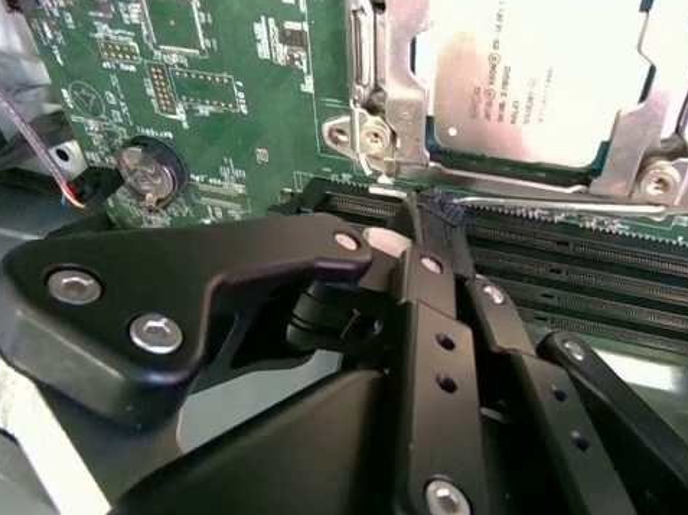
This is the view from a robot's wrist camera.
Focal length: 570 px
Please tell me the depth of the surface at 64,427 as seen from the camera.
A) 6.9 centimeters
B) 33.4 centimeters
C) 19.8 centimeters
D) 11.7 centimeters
A
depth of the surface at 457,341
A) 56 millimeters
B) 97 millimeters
B
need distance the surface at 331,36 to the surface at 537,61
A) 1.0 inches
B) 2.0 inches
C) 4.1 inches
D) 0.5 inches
B
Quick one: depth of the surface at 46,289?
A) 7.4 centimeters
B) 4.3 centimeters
A
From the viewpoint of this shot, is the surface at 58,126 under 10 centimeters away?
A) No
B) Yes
A
